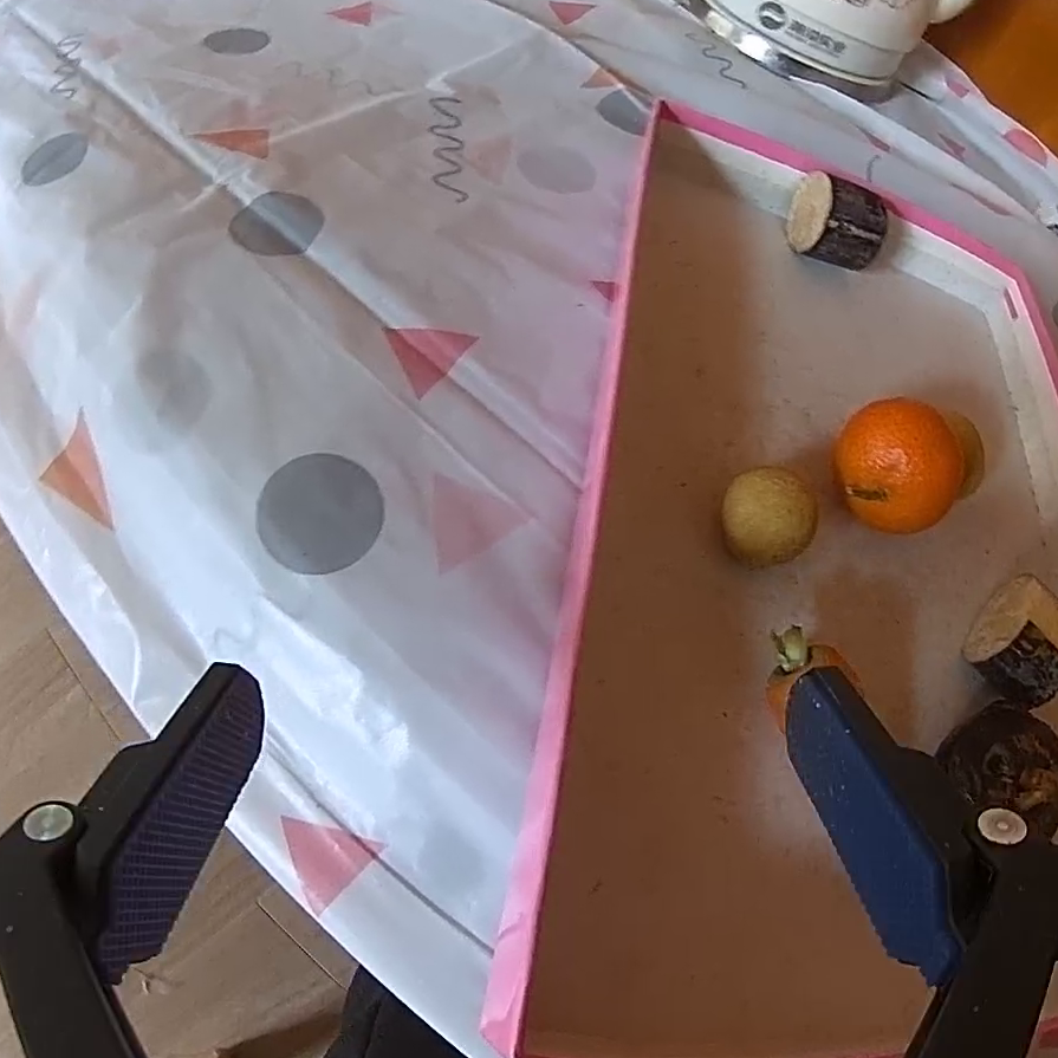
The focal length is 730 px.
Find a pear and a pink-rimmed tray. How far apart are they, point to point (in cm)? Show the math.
Pear: pixel (768, 517), depth ~ 16.9 cm
Pink-rimmed tray: pixel (589, 519), depth ~ 14.9 cm
Gap across the image ~ 4.6 cm
Depth gap = 16.9 - 14.9 = 2.0 cm
Total distance = sqrt(gap across the image**2 + depth gap**2) = sqrt(4.6**2 + 2.0**2) = 5.0 cm
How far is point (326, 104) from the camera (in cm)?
25.2
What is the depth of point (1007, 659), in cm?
16.4
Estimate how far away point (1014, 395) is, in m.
0.256
